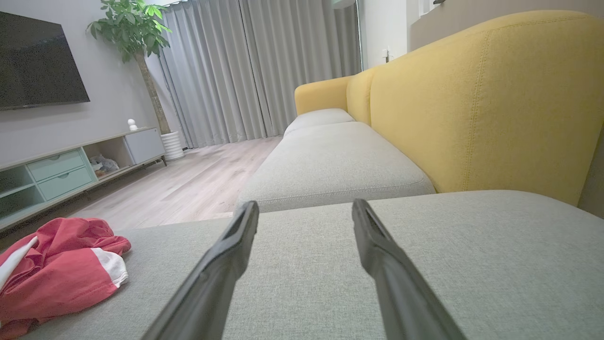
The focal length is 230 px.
Length of the straight line joining the spot at (206,14) and the garment at (56,269)? I need it in m. The distance is about 3.91 m.
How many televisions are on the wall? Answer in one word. One
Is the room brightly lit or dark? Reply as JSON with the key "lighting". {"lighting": "bright"}
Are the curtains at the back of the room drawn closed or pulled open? The grey curtains are mostly drawn closed.
How much distance separates the camera from the spot at (66,306)? I need it in m. About 0.26 m.
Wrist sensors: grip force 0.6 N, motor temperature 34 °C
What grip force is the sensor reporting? 0.6 N
Which one is less deep in the scene, the garment at (56,269) or the spot at (206,14)? That's the garment at (56,269).
